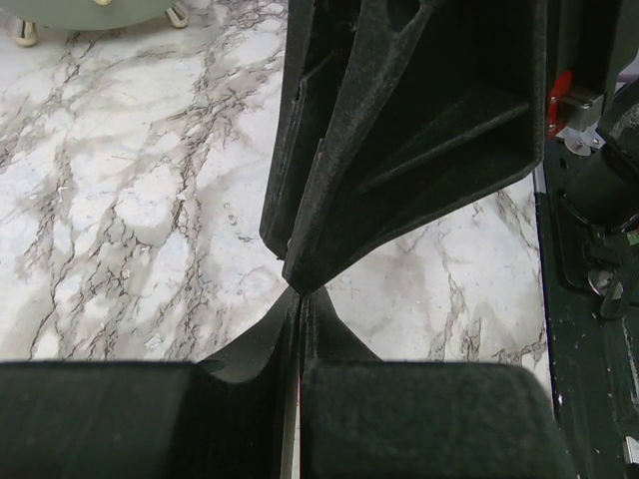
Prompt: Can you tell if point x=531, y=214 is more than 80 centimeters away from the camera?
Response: no

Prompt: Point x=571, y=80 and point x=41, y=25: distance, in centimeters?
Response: They're about 51.1 centimeters apart.

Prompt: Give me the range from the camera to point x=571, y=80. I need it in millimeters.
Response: Roughly 97 millimeters.

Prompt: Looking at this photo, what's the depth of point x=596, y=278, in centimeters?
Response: That's 33.4 centimeters.

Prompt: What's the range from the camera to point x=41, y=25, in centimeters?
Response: It's roughly 40.8 centimeters from the lens.

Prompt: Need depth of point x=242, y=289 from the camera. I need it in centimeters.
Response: Point x=242, y=289 sits about 28.2 centimeters away.

